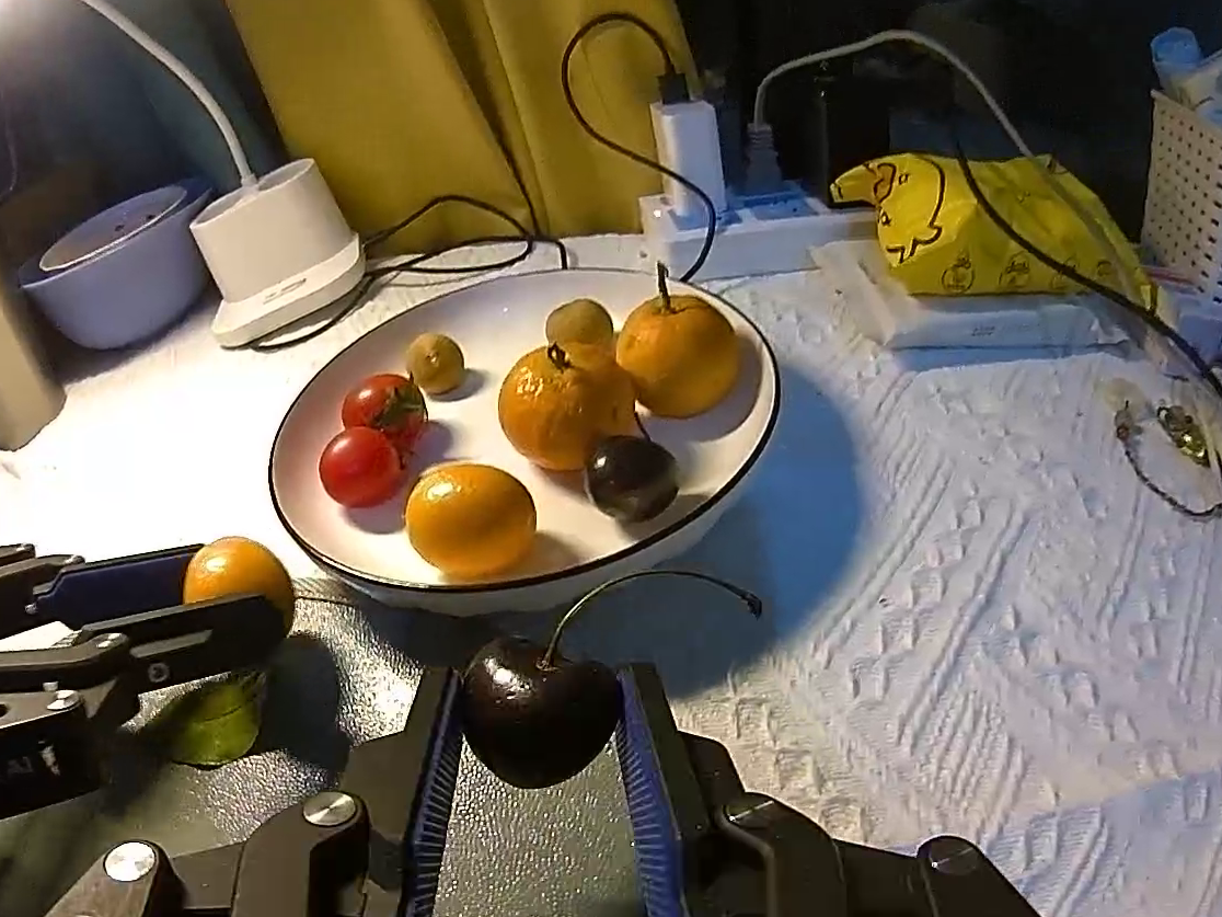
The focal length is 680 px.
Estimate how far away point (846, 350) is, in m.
0.255
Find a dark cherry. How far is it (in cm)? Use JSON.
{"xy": [542, 707], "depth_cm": 11.0}
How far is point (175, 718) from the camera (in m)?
0.178
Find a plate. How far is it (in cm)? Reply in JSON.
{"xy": [750, 447], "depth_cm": 18.4}
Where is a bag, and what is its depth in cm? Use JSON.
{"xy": [988, 237], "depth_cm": 20.8}
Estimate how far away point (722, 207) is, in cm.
31.5
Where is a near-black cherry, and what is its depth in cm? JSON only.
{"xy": [632, 477], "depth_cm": 18.7}
